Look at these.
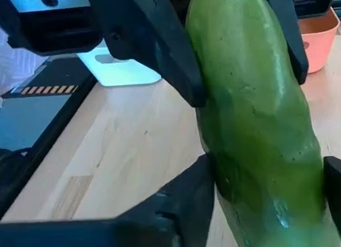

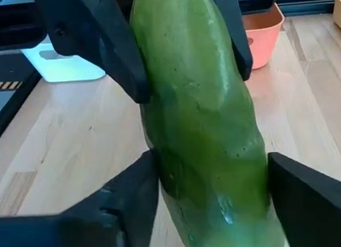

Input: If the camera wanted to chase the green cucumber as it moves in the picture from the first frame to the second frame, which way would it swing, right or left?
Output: left
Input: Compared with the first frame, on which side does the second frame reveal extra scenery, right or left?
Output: right
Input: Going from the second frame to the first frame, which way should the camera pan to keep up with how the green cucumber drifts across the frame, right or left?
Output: right
